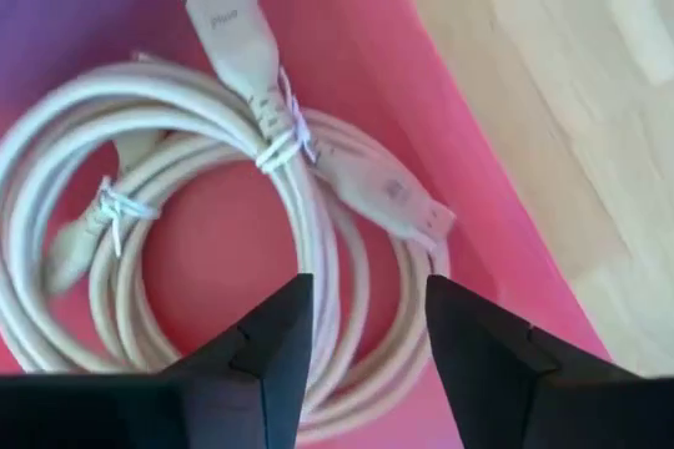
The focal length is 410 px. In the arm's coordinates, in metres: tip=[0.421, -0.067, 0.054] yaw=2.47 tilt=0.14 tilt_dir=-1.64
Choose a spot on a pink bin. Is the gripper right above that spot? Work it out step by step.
Pink bin: pixel (486, 237)
Spot straight below the gripper: (372, 235)
Error right in the picture ≈ 0.047 m
Error up in the picture ≈ -0.002 m
Picture right, in the arm's axes = (cos(yaw), sin(yaw)) = (cos(2.47), sin(2.47)) = (-0.783, 0.622)
Picture up, in the arm's axes = (-sin(yaw), cos(yaw)) = (-0.622, -0.783)
Move = error right × picture right + error up × picture up = 0.047 × (-0.783, 0.622) + (-0.002) × (-0.622, -0.783) = (-0.036, 0.031) m
New position = tip + move = (0.421, -0.067) + (-0.036, 0.031) = (0.385, -0.036) m
Distance to move = √((-0.036)² + 0.031²) = 0.048 m
Lined up (within 0.02 m)? 0.048 ≥ 0.02, so no
